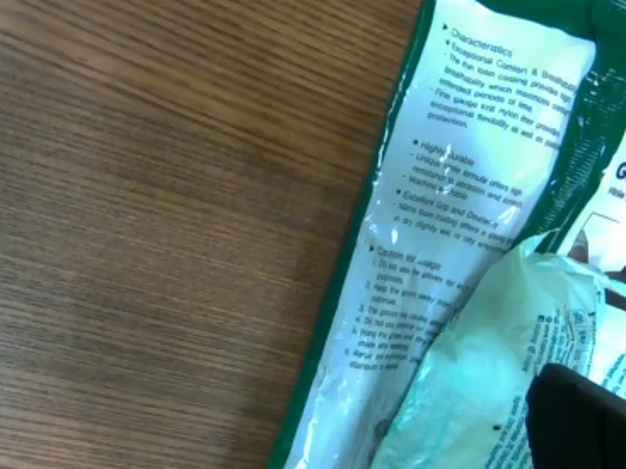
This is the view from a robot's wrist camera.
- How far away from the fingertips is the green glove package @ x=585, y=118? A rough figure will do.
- ~141 millimeters.
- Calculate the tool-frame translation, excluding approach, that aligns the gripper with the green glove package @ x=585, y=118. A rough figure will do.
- Right: 106 millimeters / up: 22 millimeters.
